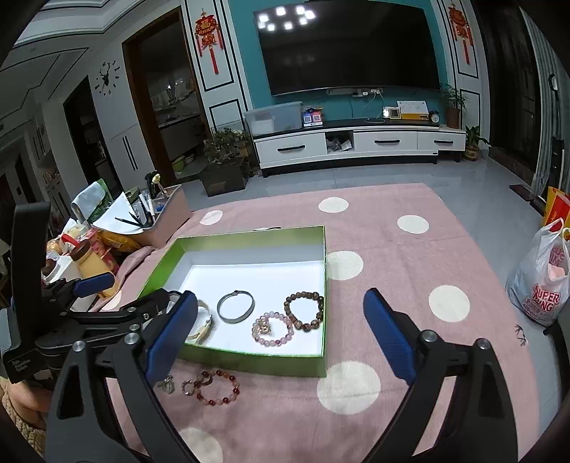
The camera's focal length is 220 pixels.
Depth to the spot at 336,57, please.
From where the picture was taken, the spot at 336,57 is about 143.2 cm away.
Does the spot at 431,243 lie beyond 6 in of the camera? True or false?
true
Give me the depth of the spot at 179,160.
Relative to the camera, the spot at 179,160 sits at a depth of 292.5 cm.
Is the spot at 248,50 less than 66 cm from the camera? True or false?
false
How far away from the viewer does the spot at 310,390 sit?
Along the camera's viewing axis, the spot at 310,390 is 20.0 cm out.
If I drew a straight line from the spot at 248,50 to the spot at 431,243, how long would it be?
As the crow flies, the spot at 248,50 to the spot at 431,243 is 212.8 cm.
